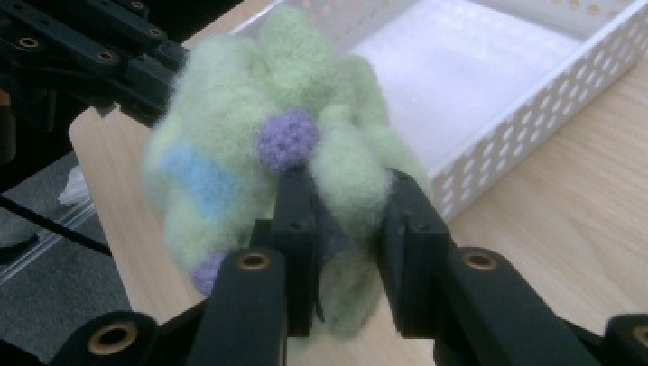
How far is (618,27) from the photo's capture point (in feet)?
0.687

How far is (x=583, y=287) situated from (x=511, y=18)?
0.233 m

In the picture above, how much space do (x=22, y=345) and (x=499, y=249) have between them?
132.7cm

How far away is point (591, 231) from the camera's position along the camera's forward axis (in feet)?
0.759

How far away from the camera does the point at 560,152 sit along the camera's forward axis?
262mm

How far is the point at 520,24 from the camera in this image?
333 millimetres

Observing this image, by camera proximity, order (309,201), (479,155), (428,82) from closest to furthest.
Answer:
(309,201) → (479,155) → (428,82)

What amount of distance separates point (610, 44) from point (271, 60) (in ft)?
0.701

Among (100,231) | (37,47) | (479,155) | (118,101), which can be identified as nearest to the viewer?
(37,47)

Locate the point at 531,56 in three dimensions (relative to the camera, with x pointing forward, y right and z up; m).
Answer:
(0.312, 0.163, 0.100)

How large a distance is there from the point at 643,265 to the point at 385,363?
0.481 ft

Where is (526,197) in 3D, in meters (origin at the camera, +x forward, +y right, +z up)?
(0.252, 0.127, -0.009)

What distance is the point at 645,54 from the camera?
28.3 centimetres

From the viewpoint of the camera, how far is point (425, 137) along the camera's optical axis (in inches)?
11.85

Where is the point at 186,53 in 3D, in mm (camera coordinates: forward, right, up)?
(160, -58, 54)

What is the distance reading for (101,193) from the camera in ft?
1.229

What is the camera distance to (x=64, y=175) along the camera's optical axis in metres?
1.408

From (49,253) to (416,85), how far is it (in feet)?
4.417

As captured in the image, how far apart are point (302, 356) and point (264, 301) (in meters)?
0.203

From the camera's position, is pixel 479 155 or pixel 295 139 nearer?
pixel 295 139

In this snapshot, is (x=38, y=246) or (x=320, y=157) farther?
(x=38, y=246)

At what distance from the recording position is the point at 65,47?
5.03 inches

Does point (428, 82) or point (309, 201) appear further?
point (428, 82)
